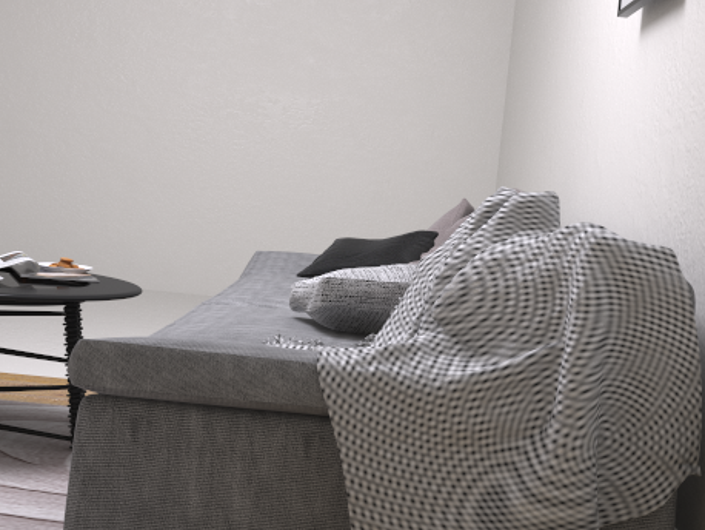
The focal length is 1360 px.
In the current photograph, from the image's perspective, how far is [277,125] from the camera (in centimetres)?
861

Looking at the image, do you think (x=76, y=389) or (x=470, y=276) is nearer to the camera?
(x=470, y=276)

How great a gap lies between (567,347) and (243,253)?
21.1ft

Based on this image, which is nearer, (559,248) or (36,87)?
(559,248)

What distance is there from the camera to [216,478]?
8.02 feet

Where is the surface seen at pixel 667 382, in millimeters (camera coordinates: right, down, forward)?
(556, 209, 2394)

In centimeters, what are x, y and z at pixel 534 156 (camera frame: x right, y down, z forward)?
(85, -51, 632)

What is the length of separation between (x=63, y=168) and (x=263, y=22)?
60.7 inches

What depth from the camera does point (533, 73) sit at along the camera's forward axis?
22.3 feet

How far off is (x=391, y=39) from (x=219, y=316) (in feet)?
17.9

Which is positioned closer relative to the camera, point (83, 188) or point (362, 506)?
point (362, 506)

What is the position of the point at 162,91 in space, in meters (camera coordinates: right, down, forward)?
(-1.19, -1.09, 8.62)

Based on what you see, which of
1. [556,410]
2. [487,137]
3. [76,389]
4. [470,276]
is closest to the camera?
[556,410]

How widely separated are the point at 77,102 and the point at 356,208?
186cm

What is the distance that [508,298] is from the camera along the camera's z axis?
246cm

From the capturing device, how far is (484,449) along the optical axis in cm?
237

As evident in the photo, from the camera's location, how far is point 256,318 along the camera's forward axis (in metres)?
3.34

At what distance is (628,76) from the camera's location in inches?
152

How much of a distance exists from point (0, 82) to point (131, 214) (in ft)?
3.79

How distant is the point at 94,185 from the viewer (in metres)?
8.67

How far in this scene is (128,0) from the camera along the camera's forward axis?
28.2 feet

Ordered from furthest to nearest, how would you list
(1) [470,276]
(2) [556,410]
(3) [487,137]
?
(3) [487,137] > (1) [470,276] > (2) [556,410]

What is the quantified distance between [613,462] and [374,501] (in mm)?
425
